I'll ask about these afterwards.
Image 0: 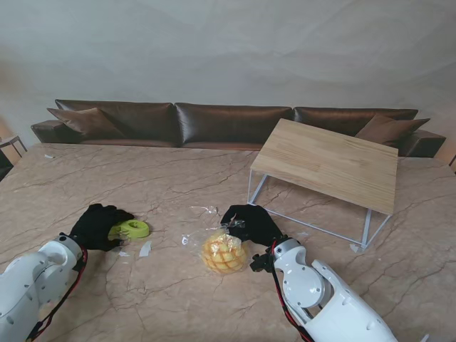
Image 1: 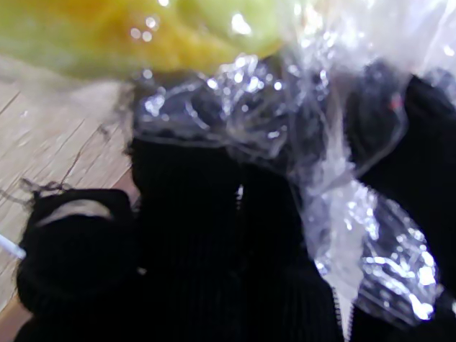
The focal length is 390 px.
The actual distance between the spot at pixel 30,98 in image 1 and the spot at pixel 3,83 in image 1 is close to 26 mm.
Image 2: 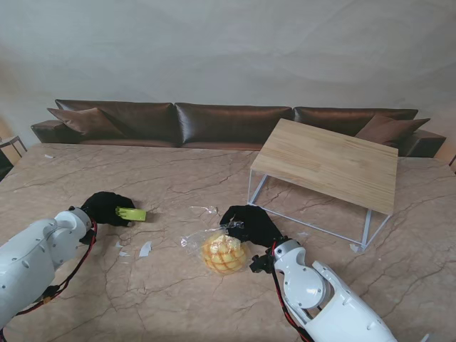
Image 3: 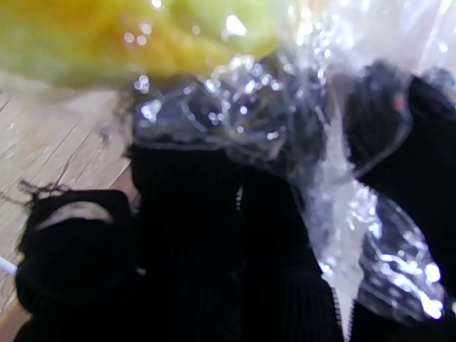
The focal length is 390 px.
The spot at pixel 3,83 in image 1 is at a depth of 179 mm.
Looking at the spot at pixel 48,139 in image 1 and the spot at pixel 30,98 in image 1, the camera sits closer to the spot at pixel 30,98 in image 1.
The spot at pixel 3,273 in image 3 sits 339 mm from the camera.
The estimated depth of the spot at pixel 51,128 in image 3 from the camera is 251 mm.
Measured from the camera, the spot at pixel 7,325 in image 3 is 417 mm away.
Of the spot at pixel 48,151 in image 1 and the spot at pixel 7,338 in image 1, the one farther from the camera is the spot at pixel 7,338 in image 1.
